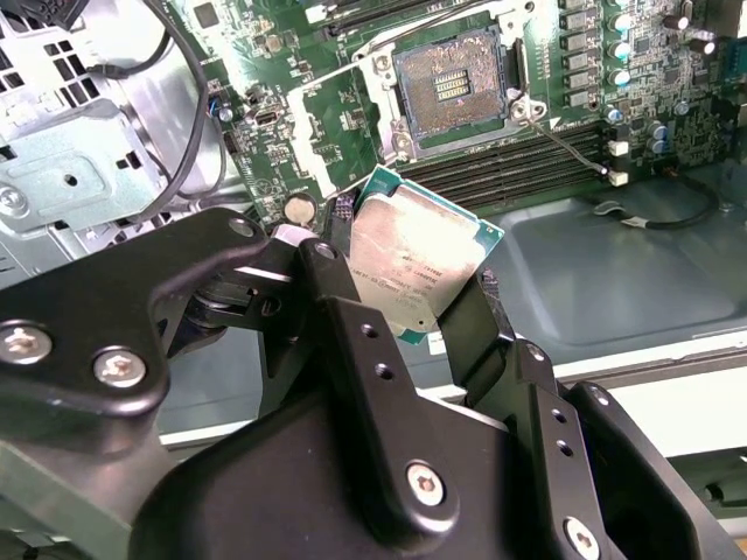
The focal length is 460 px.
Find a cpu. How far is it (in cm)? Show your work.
Pixel: (421, 263)
Opposite edges: (351, 229), (461, 288)
Size in the image = √((461 - 351)² + (288 - 229)²) = 125 px
Actual size ≈ 4.2 cm
Depth = focal length · actual size / size in the image = 460 · 4.2 / 125 = 15.5 cm
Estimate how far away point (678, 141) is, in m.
0.28
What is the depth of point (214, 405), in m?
0.24
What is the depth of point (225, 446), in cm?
6.5
